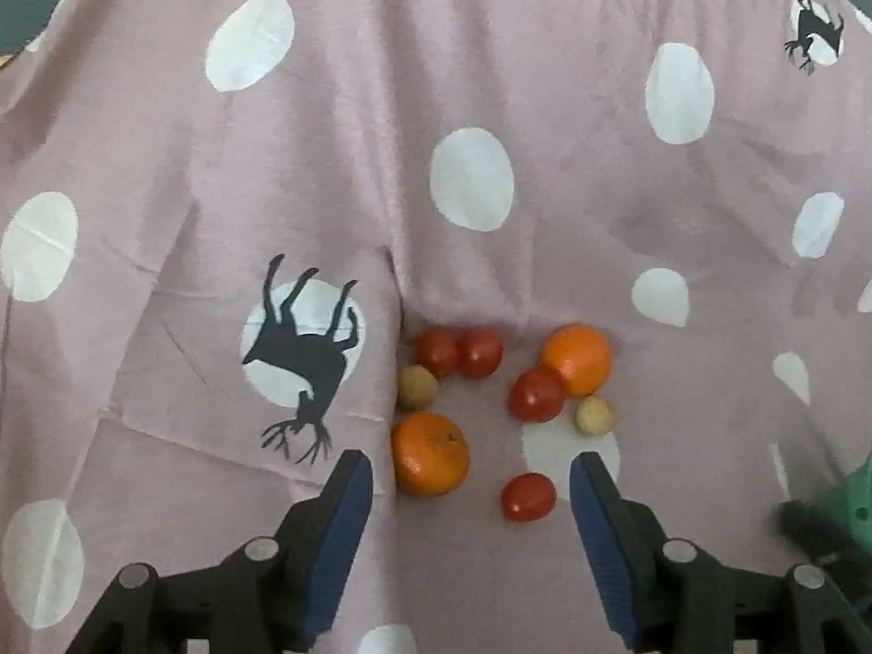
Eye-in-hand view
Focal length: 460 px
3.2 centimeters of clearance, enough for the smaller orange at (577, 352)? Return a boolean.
false

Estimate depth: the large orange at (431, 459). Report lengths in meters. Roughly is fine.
0.20 meters

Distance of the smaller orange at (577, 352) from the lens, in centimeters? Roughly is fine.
27 centimeters

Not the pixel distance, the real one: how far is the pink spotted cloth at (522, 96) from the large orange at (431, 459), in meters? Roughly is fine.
0.23 meters

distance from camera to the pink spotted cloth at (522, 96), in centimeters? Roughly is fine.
27 centimeters

